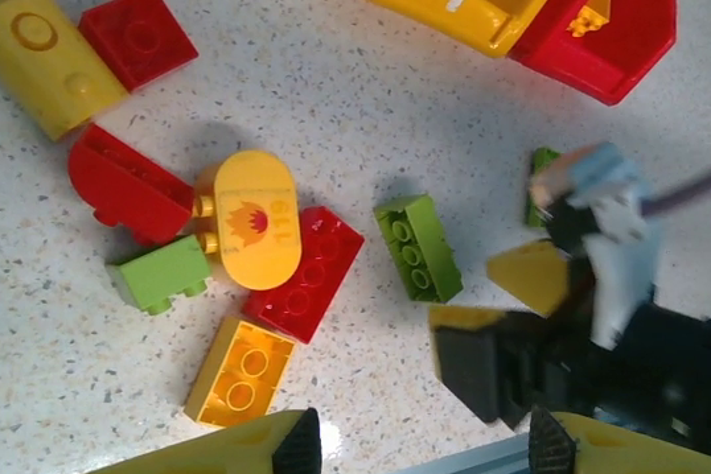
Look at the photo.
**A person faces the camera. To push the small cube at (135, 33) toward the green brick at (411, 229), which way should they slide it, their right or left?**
Left.

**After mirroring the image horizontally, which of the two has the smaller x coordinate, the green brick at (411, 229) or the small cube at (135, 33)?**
The green brick.

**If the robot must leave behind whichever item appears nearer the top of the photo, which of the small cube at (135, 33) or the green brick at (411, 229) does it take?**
The green brick.

